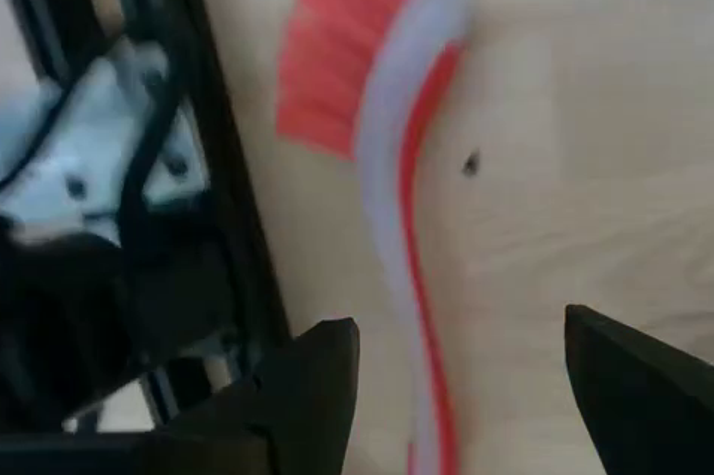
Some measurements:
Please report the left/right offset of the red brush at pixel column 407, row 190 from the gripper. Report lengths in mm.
Left: 12 millimeters
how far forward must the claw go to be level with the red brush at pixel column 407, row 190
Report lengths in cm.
6.6 centimeters
